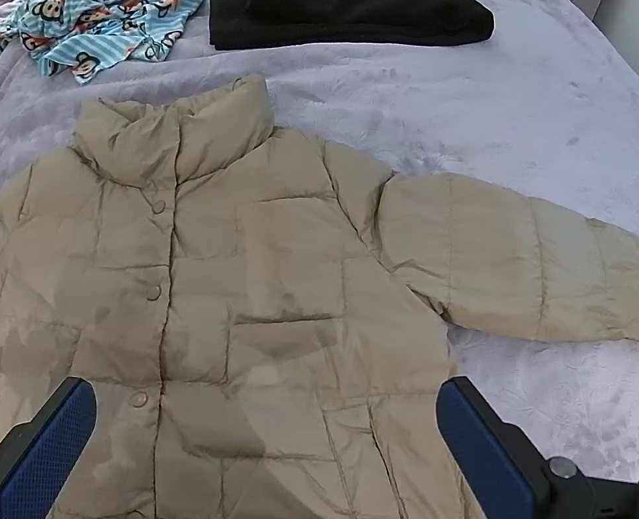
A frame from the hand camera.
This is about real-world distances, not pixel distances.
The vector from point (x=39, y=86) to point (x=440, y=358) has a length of 71.5 centimeters.
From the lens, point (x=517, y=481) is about 7.1 centimeters away.
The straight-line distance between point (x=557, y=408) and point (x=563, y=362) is 4.7 centimeters.
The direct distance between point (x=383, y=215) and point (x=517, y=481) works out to 32.0 centimeters.
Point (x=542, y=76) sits 56.4 centimeters from the camera.
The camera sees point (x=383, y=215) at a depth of 37.8 centimeters.
